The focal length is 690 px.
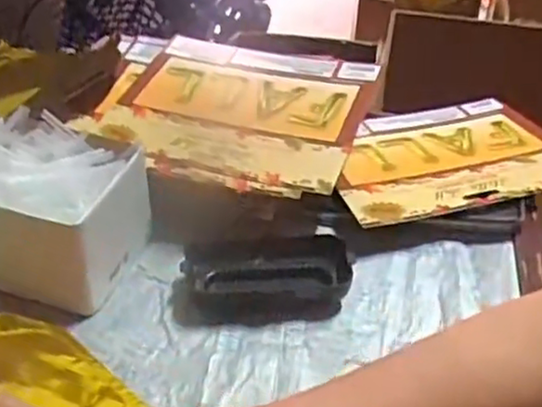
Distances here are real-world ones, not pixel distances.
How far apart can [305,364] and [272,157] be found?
15.4 cm

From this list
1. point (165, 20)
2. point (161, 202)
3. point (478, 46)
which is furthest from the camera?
point (478, 46)

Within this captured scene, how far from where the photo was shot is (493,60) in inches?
54.05

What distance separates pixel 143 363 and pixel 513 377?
0.711ft

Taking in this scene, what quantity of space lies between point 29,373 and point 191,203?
15.9 cm

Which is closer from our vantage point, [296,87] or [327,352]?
[327,352]

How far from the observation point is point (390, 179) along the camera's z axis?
0.54 metres

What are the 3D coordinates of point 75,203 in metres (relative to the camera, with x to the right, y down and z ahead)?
(-0.125, 0.000, 0.436)

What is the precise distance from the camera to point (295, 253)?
47.9 centimetres

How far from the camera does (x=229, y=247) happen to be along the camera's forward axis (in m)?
0.49

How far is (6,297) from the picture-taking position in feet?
1.50

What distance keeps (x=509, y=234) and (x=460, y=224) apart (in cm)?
3.4

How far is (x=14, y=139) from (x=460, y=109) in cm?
39.0

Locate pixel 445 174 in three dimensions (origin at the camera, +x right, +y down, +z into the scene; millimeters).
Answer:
(136, -23, 540)

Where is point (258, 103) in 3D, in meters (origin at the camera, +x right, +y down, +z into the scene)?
(-0.010, -0.079, 0.546)

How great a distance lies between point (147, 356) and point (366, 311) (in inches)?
5.67

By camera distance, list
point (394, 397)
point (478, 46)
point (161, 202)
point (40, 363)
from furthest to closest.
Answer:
point (478, 46), point (161, 202), point (40, 363), point (394, 397)

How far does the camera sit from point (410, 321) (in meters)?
0.45

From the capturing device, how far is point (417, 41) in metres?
1.32

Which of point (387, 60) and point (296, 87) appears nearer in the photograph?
point (296, 87)

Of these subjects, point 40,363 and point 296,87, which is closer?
point 40,363

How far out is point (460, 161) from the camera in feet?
1.80

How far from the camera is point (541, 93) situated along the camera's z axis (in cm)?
143.6
